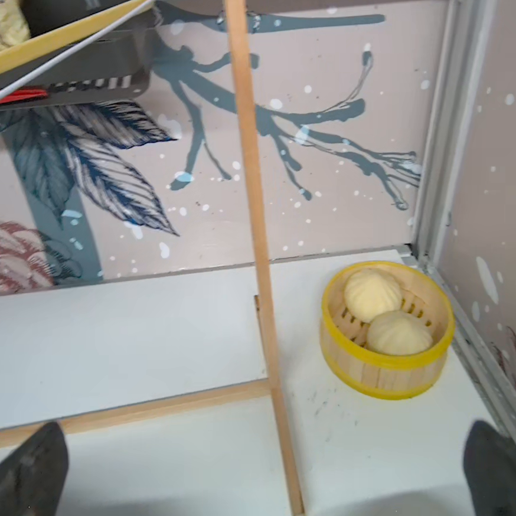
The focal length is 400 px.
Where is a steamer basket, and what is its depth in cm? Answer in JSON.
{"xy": [384, 376], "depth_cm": 45.8}
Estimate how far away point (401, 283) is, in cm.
55.4
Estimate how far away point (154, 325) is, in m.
0.59
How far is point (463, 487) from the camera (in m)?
0.40
